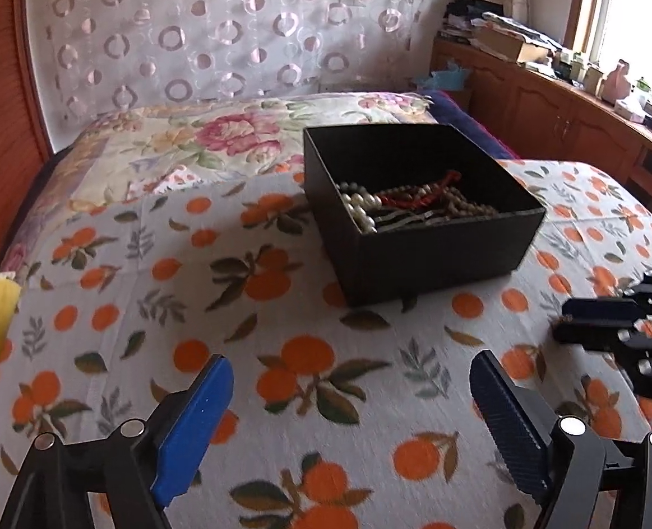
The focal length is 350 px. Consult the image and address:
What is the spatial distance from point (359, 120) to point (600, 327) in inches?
42.22

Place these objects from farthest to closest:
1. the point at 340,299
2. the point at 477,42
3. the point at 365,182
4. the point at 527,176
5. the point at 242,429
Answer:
the point at 477,42, the point at 527,176, the point at 365,182, the point at 340,299, the point at 242,429

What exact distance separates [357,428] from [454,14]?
2371mm

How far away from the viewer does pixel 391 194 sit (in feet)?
0.894

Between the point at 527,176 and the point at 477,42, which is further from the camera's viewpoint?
the point at 477,42

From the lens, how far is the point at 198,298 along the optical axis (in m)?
0.199

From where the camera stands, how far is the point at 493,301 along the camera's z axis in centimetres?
20.2

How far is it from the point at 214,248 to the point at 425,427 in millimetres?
173

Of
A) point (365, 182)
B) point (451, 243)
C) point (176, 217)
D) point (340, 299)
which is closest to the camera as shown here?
point (451, 243)

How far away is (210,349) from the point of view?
17.5 centimetres

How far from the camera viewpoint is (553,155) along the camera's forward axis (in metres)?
1.268

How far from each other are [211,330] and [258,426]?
0.063 metres

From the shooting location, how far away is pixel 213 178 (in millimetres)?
810

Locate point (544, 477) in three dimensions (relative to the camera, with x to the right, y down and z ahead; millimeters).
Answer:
(48, 48, 55)

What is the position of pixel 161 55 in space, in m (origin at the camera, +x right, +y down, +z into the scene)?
(-0.933, -1.149, 1.495)

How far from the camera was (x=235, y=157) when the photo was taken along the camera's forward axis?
35.12 inches

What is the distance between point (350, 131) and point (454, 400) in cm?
19.9

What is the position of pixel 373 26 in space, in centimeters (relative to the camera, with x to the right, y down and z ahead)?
(25.2, -142.4, 168.6)

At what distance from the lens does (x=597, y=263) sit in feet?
0.757

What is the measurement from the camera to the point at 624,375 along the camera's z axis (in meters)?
0.154

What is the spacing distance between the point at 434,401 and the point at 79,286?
239 mm

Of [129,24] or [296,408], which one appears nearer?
[296,408]
